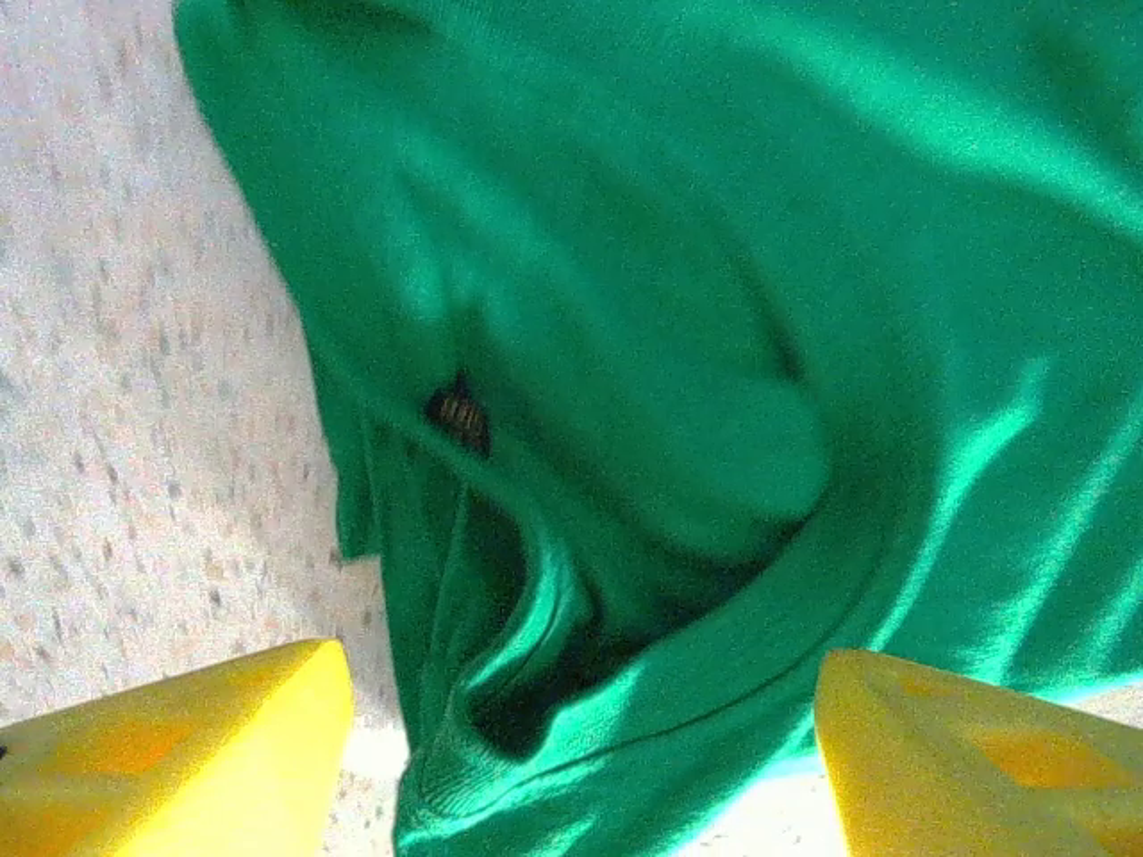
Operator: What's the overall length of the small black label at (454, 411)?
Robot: approx. 0.015 meters
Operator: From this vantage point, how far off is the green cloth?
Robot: approx. 0.146 meters
